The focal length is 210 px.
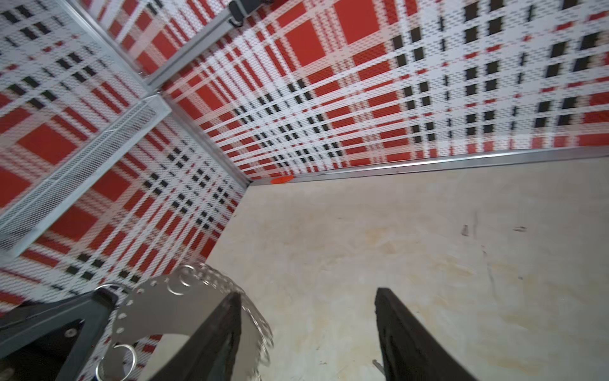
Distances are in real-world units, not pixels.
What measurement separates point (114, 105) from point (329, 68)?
624 millimetres

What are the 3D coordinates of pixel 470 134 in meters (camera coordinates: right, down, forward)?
(0.376, -0.112, 0.494)

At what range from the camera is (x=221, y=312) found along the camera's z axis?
7.8 cm

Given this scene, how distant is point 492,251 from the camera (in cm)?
36.1

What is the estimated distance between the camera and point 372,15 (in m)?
0.376

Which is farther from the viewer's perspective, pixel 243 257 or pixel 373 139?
pixel 243 257

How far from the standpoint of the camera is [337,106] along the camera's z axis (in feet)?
1.807

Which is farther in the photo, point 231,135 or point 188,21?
point 231,135

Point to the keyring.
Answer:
[171, 304]

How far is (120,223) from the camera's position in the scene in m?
0.613

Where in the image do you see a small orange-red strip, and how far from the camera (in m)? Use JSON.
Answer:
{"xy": [281, 179], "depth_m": 0.834}

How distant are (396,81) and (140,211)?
0.781 m

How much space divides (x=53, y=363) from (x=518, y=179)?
655mm

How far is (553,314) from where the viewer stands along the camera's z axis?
28.8cm

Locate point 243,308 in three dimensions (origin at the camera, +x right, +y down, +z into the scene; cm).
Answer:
(-5.1, 9.0, 16.9)

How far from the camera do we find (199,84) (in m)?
0.631

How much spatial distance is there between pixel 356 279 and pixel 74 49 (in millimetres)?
888

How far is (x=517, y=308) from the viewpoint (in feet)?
1.010

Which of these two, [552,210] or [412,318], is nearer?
[412,318]
